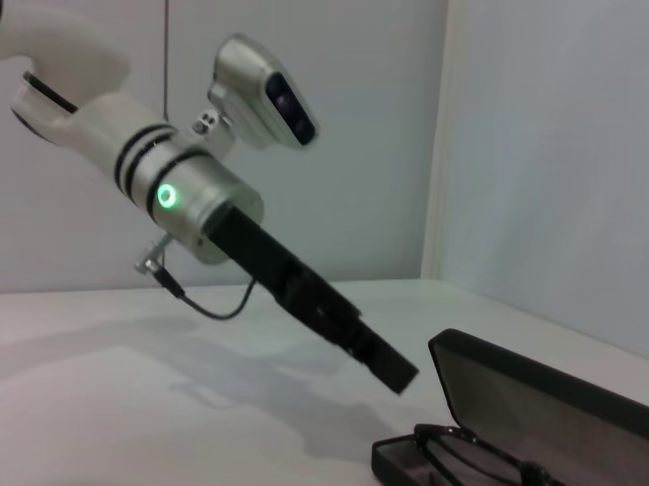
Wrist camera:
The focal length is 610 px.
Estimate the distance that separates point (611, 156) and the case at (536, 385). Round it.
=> 36 cm.
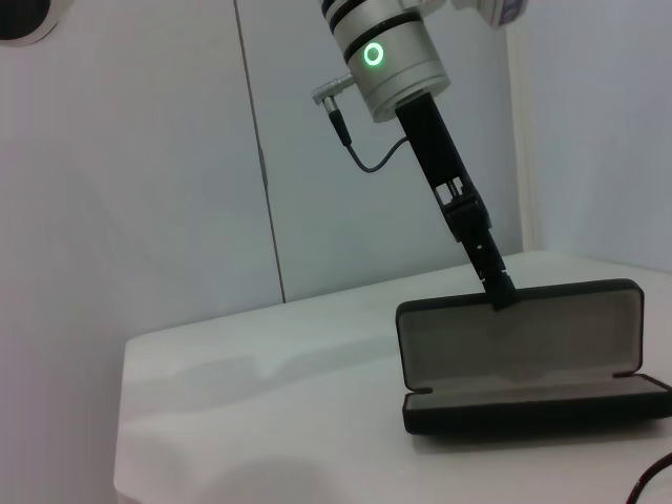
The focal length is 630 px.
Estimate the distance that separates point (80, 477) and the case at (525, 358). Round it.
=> 59 cm.
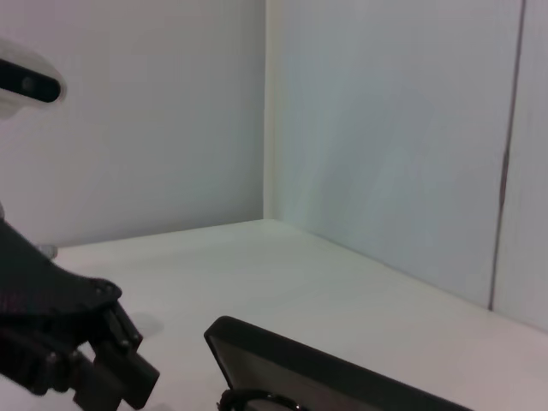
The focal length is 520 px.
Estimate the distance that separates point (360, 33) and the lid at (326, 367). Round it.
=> 43 cm.
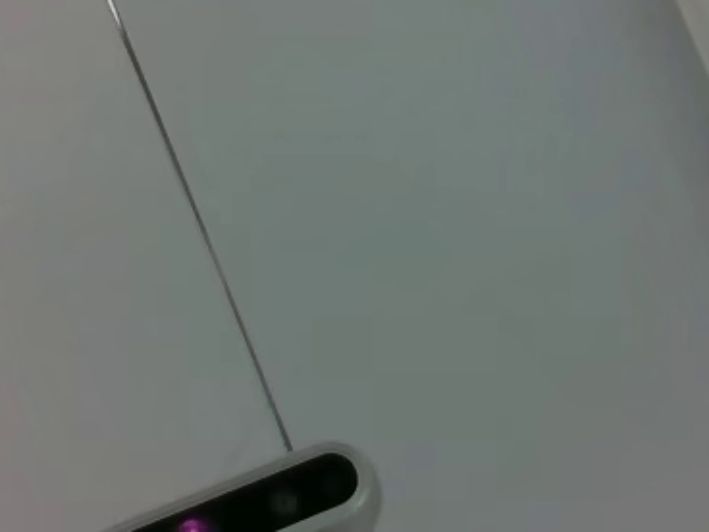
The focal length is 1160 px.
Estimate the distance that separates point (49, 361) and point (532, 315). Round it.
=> 30 cm.
